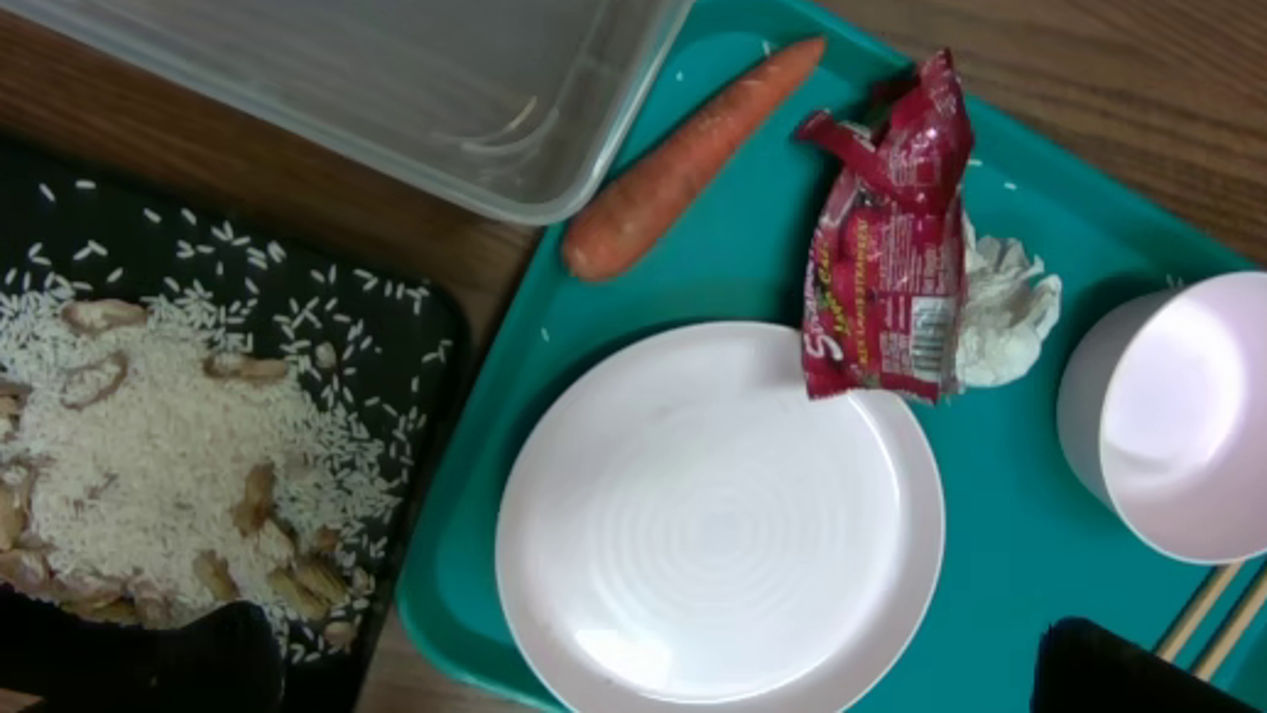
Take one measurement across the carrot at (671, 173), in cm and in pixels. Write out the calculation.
True size ≈ 12.6 cm
Opposite edges: (572, 273), (806, 39)
Size in the image = sqrt((806 - 572)^2 + (273 - 39)^2) = 331 px
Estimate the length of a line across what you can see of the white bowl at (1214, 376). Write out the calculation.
True size ≈ 11.7 cm
Opposite edges: (1183, 291), (1249, 555)
Size in the image = sqrt((1249 - 1183)^2 + (555 - 291)^2) = 272 px
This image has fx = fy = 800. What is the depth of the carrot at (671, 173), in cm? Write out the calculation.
Depth = focal length * true size / size in the image = 800 * 12.6 / 331 = 30.5 cm
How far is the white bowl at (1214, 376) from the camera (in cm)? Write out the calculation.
Depth = focal length * true size / size in the image = 800 * 11.7 / 272 = 34.4 cm
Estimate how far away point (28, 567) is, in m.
0.301
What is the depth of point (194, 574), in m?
0.312
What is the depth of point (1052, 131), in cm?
34.2
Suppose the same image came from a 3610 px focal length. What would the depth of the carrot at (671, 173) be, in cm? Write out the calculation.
Depth = focal length * true size / size in the image = 3610 * 12.6 / 331 = 137.4 cm
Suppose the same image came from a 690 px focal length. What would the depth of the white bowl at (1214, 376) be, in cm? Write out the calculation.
Depth = focal length * true size / size in the image = 690 * 11.7 / 272 = 29.7 cm
